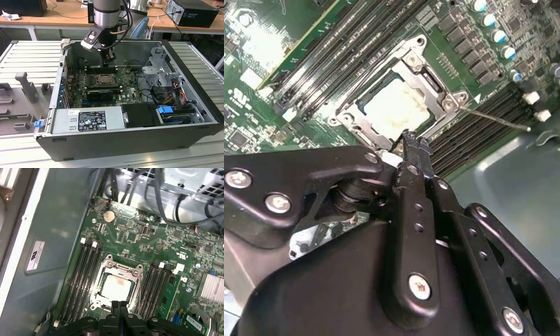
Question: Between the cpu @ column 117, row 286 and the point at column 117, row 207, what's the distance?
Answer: Best guess: 0.14 m.

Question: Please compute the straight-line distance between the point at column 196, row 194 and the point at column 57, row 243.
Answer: Close to 0.25 m.

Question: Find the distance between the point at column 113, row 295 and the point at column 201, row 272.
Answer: It comes to 0.16 m.

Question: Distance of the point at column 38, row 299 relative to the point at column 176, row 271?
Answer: I get 0.20 m.

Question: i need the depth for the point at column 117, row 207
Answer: Around 0.24 m.

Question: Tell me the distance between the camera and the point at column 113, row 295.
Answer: Roughly 0.24 m.

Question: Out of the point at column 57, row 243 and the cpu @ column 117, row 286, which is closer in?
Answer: That's the point at column 57, row 243.

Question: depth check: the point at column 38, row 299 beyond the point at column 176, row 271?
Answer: no

